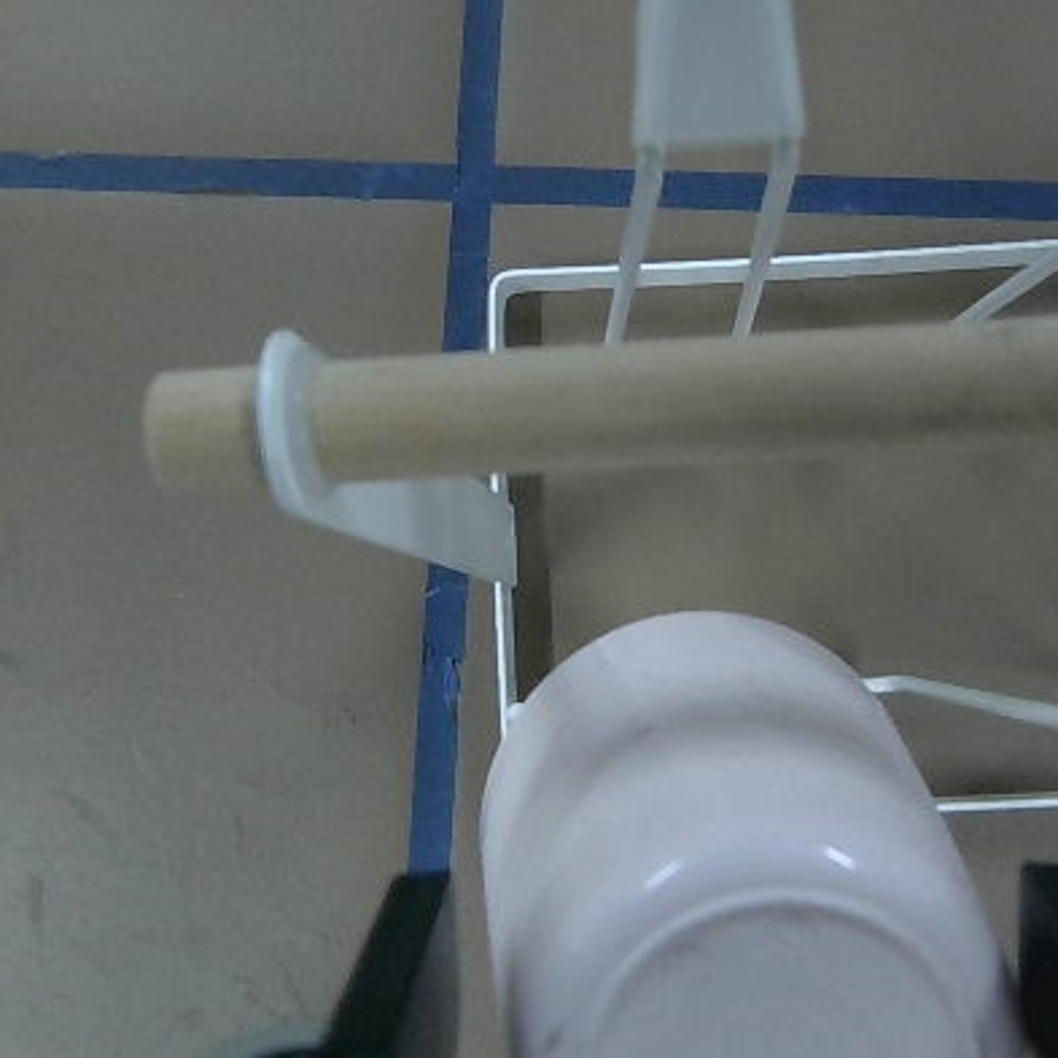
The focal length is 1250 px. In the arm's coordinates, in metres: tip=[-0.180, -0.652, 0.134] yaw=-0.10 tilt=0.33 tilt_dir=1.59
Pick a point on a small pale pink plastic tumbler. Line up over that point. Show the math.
Small pale pink plastic tumbler: pixel (733, 930)
Spot straight below the gripper: (732, 921)
Offset right in the picture: about -0.001 m
Offset up in the picture: about 0.003 m
Picture right, in the arm's axes = (cos(yaw), sin(yaw)) = (cos(-0.10), sin(-0.10)) = (0.995, -0.100)
Picture up, in the arm's axes = (-sin(yaw), cos(yaw)) = (0.100, 0.995)
Move = offset right * picture right + offset up * picture up = -0.001 * (0.995, -0.100) + 0.003 * (0.100, 0.995) = (-0.001, 0.003) m
New position = tip + move = (-0.180, -0.652) + (-0.001, 0.003) = (-0.181, -0.649) m
Distance to move = sqrt((-0.001)^2 + 0.003^2) = 0.003 m
Lined up before moving (within 0.02 m)? 0.003 < 0.02, so yes
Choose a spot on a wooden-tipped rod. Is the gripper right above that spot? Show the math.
Wooden-tipped rod: pixel (852, 386)
Spot straight below the gripper: (732, 921)
Offset right in the picture: about 0.012 m
Offset up in the picture: about 0.058 m
Picture right, in the arm's axes = (cos(yaw), sin(yaw)) = (cos(-0.10), sin(-0.10)) = (0.995, -0.100)
Picture up, in the arm's axes = (-sin(yaw), cos(yaw)) = (0.100, 0.995)
Move = offset right * picture right + offset up * picture up = 0.012 * (0.995, -0.100) + 0.058 * (0.100, 0.995) = (0.018, 0.057) m
New position = tip + move = (-0.180, -0.652) + (0.018, 0.057) = (-0.162, -0.595) m
Distance to move = sqrt(0.018^2 + 0.057^2) = 0.060 m
Lined up (within 0.02 m)? 0.060 >= 0.02, so no
